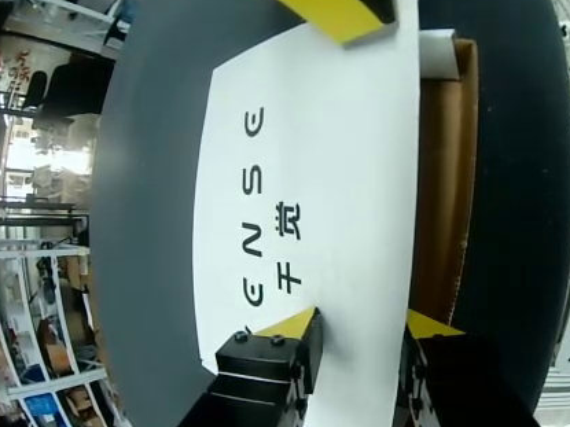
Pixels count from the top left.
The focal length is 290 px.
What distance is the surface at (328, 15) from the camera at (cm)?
7.3 centimeters
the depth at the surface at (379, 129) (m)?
0.088 meters
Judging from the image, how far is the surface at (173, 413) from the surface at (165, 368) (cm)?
8.9 centimeters
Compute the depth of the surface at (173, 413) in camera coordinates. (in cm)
32.3 centimeters
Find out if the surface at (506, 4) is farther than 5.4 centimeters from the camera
Yes
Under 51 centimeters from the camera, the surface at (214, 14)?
Yes
